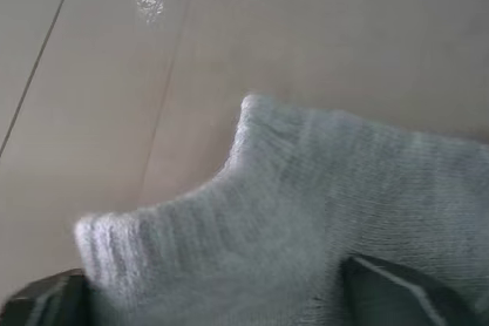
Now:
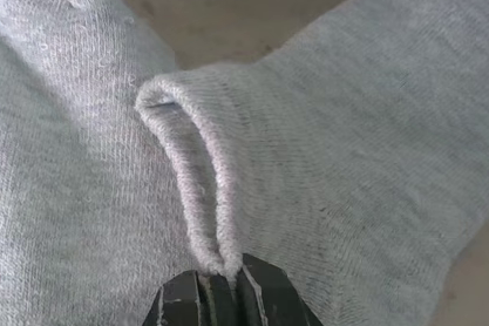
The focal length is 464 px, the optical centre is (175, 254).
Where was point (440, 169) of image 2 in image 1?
out of view
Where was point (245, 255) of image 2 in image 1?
moved
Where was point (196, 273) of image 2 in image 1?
moved
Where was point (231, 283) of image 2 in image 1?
moved
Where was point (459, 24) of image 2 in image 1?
out of view
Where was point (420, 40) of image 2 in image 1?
out of view
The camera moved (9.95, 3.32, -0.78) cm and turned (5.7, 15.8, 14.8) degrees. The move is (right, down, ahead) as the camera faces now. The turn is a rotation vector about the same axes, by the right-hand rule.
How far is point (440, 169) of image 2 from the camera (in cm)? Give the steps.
Match in image 1: out of view, so can't triangulate
Depth ≈ 12.4 cm
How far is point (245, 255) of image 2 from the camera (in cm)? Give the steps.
Match in image 1: it moved, so can't triangulate
Depth ≈ 9.3 cm
